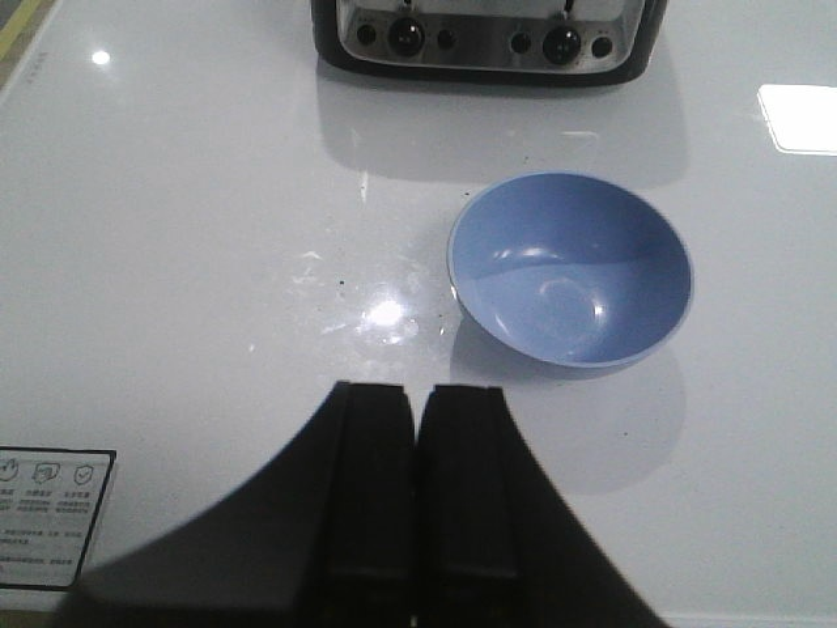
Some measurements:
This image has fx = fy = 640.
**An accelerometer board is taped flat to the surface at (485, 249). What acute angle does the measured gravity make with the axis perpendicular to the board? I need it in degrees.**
around 61°

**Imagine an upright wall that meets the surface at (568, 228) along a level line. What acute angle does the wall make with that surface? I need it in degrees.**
around 33°

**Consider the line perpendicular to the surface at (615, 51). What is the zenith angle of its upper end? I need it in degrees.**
around 73°

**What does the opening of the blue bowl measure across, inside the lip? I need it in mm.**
around 125 millimetres

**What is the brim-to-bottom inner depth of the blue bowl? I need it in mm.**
around 50 millimetres

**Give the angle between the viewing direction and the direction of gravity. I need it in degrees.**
around 32°

